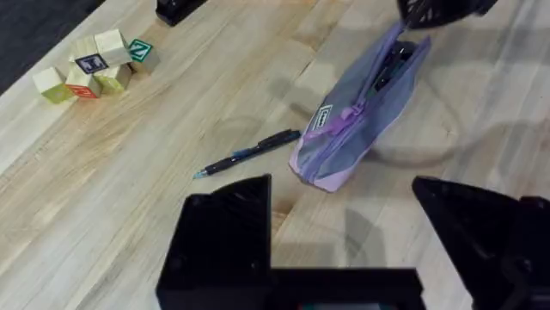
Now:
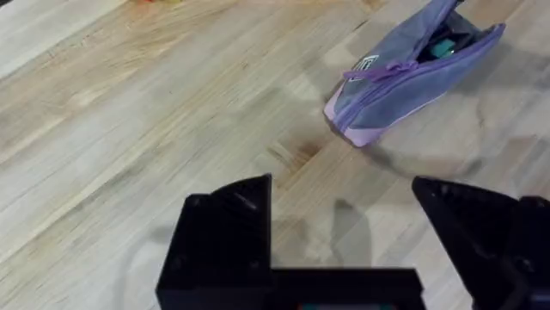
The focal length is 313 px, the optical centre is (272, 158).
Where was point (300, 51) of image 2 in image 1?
[252, 108]
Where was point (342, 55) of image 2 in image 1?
[295, 102]
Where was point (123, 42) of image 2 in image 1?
[76, 146]
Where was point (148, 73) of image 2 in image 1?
[107, 171]
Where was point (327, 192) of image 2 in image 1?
[312, 246]
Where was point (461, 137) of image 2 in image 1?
[432, 153]
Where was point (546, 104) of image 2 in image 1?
[507, 97]
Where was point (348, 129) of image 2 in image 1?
[316, 180]
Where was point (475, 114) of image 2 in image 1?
[440, 126]
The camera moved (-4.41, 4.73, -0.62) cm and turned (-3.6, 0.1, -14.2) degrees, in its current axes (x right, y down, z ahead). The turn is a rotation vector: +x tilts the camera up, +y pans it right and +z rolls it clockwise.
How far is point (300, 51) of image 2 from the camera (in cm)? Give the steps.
In image 1: (252, 108)
Lens distortion: small
Without the rotation = (252, 108) rotated by (3.6, -0.1, 14.2) degrees = (267, 84)
Disparity in x = 267 − 300 = -33 px
Pixels from centre = 267 − 272 = -5 px
Depth = (focal length × move right − pixels from centre × move ahead) / disparity = (313 × (-4.41) − (-5) × (-0.62)) / (-33) = (-1380.33 − 3.1) / (-33) = -1383.43 / (-33) = 41.9 cm
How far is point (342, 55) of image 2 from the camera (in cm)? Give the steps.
In image 1: (295, 102)
Lens distortion: small
Without the rotation = (295, 102) rotated by (3.6, -0.1, 14.2) degrees = (310, 89)
Disparity in y = 89 − 55 = 34 px
Pixels from centre = 89 − 158 = -69 px
Depth = (focal length × move down − pixels from centre × move ahead) / disparity = (313 × 4.73 − (-69) × (-0.62)) / 34 = (1480.49 − 42.78) / 34 = 1437.71 / 34 = 42.3 cm
